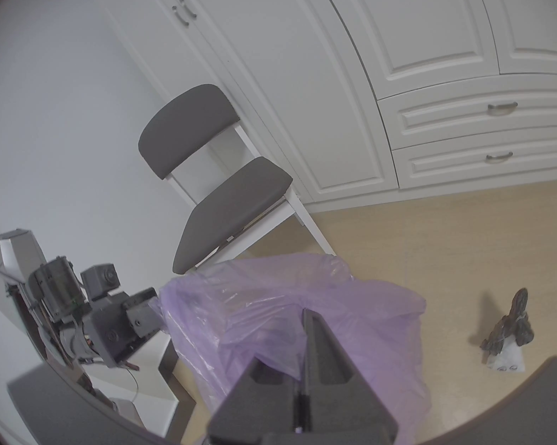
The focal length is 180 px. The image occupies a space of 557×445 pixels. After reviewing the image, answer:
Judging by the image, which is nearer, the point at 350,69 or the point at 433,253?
the point at 350,69

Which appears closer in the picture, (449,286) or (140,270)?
(449,286)

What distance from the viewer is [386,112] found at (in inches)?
17.61

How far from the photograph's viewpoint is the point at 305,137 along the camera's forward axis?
2.088 feet

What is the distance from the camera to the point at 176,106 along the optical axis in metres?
0.548

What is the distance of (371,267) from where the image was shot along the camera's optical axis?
1.939 feet

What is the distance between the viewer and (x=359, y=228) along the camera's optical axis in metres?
0.736

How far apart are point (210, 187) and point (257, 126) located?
23.65 inches

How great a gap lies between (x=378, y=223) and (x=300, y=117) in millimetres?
514

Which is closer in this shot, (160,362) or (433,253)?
(433,253)

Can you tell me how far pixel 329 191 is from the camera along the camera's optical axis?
2.623 ft

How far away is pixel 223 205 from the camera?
20.35 inches

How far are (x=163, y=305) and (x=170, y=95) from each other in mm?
934

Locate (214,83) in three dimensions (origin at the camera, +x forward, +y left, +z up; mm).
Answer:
(573, 253, 519)

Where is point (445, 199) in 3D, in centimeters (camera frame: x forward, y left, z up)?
(55.5, -65.9, 9.0)

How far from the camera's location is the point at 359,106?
1.546 ft

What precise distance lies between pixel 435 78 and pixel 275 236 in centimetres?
96.7

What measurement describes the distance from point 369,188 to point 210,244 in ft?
2.080

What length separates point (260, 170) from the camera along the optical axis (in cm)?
54.4

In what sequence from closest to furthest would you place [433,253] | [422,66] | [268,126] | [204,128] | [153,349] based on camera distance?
[422,66] < [433,253] < [204,128] < [268,126] < [153,349]

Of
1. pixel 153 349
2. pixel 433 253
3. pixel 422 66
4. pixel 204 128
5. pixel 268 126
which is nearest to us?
pixel 422 66

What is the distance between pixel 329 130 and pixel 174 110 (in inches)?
22.08

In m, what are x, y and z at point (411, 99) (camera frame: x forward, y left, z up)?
(0.381, -0.375, 0.356)
